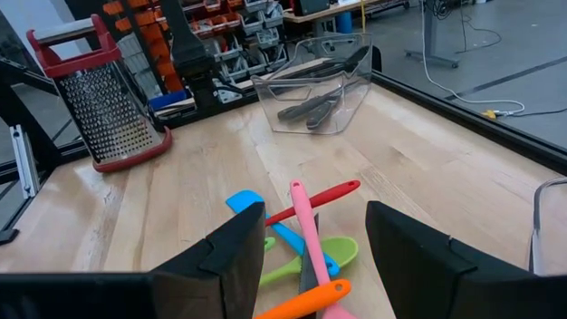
Q1. How much farther away does point <224, 52> sit than point <257, 272>, in cm? No need to be exact.
A1. Approx. 230cm

Q2. is point <387, 190> behind point <494, 243> depth-wise
A2. Yes

Q3. depth of point <201, 245>
Use cm. No need to be exact.
A3. Approx. 7cm

Q4. Next, the distance between point <201, 245> and point <387, 190>. Use cm. No need to be exact.
A4. Approx. 33cm

